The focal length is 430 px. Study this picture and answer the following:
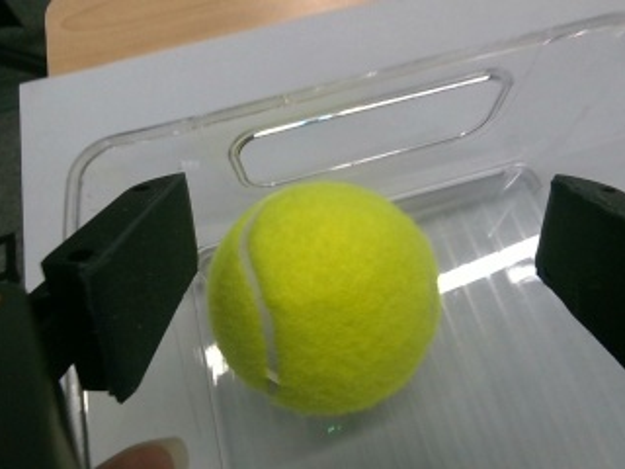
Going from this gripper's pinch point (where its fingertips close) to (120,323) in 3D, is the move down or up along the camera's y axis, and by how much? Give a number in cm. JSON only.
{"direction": "down", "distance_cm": 2.0}

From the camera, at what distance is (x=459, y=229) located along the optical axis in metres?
0.17

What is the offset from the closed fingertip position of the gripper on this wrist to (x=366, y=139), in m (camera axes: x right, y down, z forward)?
(0.012, -0.037, 0.080)

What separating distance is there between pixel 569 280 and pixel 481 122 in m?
0.12

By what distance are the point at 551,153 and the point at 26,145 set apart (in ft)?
0.79

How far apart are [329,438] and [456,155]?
12.4 cm

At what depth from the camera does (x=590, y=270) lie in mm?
81

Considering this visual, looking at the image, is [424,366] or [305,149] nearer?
[424,366]

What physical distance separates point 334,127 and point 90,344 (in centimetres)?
14.6

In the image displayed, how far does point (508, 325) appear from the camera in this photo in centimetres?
15.2

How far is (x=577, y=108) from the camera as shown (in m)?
0.18

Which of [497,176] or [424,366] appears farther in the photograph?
[497,176]

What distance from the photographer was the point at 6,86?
3.710 feet

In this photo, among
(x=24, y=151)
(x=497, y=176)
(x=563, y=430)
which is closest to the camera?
(x=563, y=430)

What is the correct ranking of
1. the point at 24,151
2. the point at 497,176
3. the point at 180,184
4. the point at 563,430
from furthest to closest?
the point at 24,151 → the point at 497,176 → the point at 563,430 → the point at 180,184

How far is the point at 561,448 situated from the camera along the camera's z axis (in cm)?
13.5

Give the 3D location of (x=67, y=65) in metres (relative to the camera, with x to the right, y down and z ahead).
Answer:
(-0.145, -0.100, 0.259)

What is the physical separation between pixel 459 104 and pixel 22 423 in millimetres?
192

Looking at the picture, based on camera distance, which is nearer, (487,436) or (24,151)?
(487,436)

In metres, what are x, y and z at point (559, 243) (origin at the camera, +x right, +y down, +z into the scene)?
(0.054, 0.002, 0.089)

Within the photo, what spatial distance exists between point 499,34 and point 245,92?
0.13 meters

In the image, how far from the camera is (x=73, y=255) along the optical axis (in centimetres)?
7.1

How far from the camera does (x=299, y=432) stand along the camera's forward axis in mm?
147

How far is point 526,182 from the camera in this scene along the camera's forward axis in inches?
6.82

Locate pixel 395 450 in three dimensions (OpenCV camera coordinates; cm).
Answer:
(2.8, 7.3, 14.1)

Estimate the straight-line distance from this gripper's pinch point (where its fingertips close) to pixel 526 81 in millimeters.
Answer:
76

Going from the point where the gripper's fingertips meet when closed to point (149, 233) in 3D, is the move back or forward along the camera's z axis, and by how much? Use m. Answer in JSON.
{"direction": "back", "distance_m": 0.024}
